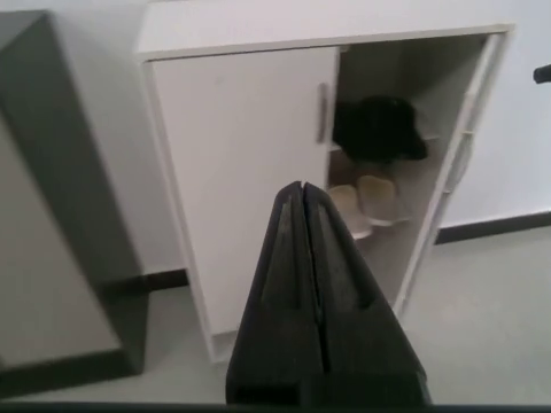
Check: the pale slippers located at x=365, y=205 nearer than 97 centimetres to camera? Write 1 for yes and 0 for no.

1

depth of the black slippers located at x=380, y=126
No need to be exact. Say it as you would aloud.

Sixty-one centimetres

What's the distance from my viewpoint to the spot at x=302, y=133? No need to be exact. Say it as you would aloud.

Fifty-one centimetres

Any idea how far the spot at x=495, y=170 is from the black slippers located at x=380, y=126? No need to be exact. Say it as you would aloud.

Fifty-five centimetres

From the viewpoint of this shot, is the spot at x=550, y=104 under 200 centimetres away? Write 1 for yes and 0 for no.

1

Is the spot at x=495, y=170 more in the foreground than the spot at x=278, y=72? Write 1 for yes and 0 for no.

0

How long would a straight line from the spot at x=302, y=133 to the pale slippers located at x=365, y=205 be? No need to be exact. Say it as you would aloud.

Twenty-eight centimetres

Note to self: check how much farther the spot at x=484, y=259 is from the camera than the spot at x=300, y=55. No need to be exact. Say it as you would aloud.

Sixty centimetres

